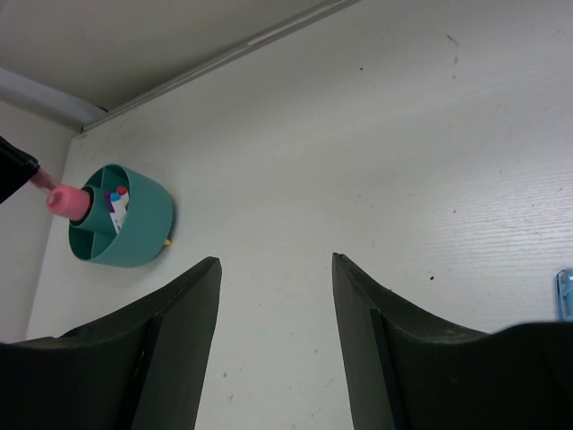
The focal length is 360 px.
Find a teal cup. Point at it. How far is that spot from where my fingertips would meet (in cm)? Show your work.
Where the fingertips would meet: at (275, 263), depth ≈ 14.9 cm
Teal cup: at (141, 236), depth ≈ 48.5 cm
Ahead = object depth - fingertip depth = 48.5 - 14.9 = 33.6 cm
Right of the fingertips ≈ -19.6 cm
Down from the fingertips ≈ 0.8 cm
Straight-line distance = sqrt(ahead^2 + right^2 + down^2) = sqrt(33.6^2 + (-19.6)^2 + 0.8^2) = 38.9 cm
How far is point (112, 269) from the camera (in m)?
0.612
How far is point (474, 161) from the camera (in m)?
0.349
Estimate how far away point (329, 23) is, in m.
0.506
